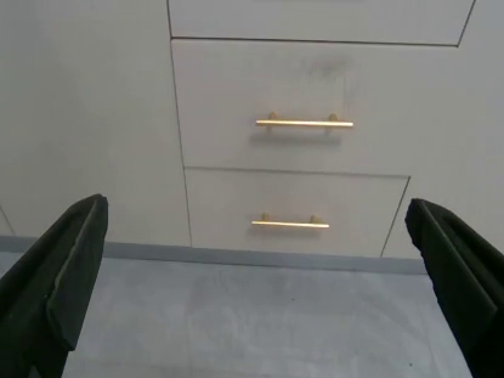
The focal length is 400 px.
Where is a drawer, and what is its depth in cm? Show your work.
Location: (350, 202)
Opposite edges: (189, 208), (393, 217)
Size in the image = √((393 − 189)² + (217 − 208)²) = 204 px
Physical size ≈ 38.1 cm
Depth = focal length × physical size ÷ size in the image = 400 × 38.1 ÷ 204 = 74.7 cm
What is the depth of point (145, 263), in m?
0.944
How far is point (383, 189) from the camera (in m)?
0.683
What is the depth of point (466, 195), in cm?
67.9
